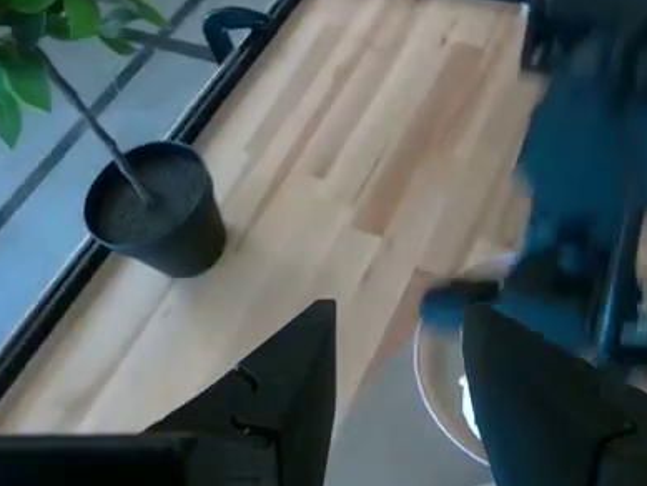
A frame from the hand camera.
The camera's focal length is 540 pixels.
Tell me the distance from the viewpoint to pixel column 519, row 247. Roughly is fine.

About 20 inches from the camera.

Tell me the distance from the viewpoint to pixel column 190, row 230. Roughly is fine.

About 20 inches from the camera.

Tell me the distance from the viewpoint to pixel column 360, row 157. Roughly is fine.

About 24 inches from the camera.

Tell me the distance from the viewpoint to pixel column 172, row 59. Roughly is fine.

About 86 inches from the camera.

